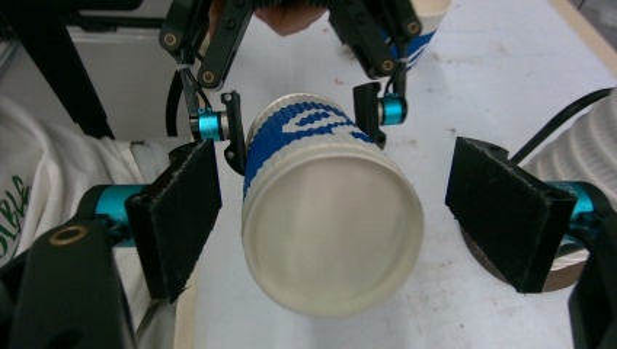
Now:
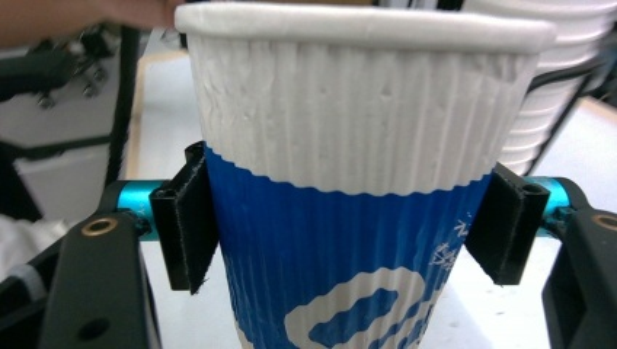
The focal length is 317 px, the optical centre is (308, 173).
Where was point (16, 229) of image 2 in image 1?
[94, 154]
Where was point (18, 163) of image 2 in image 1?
[71, 31]
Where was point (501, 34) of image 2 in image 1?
out of view
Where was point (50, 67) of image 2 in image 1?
out of view
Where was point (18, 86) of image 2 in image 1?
[96, 1]
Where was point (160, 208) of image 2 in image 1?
on the gripper
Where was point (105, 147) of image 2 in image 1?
[157, 32]
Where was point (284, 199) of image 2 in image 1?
moved
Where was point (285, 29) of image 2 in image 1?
out of view
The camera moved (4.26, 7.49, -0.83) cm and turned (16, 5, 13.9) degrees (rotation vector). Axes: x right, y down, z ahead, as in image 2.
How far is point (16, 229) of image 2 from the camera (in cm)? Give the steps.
Match in image 1: (94, 154)
Lens distortion: small
With the camera's turn undone = (94, 154) rotated by (-16, -5, -13.9) degrees = (53, 307)
Shift in y = 307 - 229 = 78 px
Pixels from centre = 307 - 173 = 134 px
Depth = (focal length * move down - pixels from centre * move ahead) / shift = (317 * 7.49 - 134 * (-0.83)) / 78 = (2374.33 - (-111.22)) / 78 = 2485.55 / 78 = 31.9 cm
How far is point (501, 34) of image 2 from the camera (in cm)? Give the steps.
Match in image 1: out of view, so can't triangulate
Depth: about 4.5 cm
